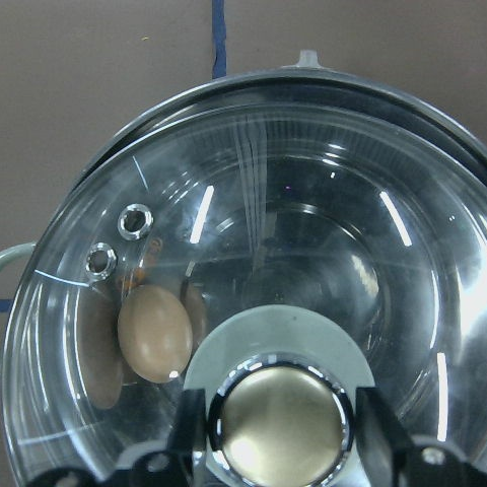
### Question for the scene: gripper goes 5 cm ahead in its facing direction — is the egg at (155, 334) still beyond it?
yes

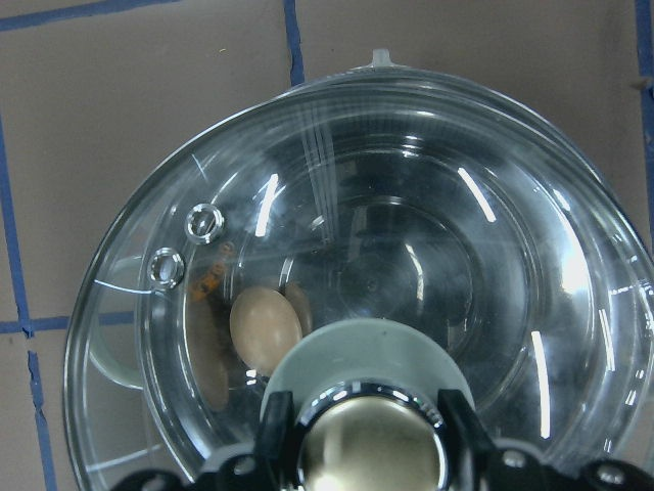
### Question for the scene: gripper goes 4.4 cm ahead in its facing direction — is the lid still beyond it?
yes

